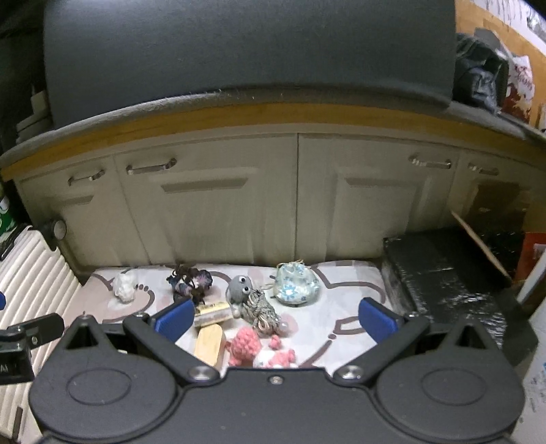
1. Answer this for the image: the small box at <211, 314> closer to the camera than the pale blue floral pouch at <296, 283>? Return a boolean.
true
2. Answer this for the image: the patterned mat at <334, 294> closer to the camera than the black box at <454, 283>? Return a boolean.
false
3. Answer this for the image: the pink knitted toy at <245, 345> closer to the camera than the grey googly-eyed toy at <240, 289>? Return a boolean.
true
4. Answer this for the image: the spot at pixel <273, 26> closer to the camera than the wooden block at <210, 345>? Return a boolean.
true
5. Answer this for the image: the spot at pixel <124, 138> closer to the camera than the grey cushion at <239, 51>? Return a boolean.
false
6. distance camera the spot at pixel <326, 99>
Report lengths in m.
0.322
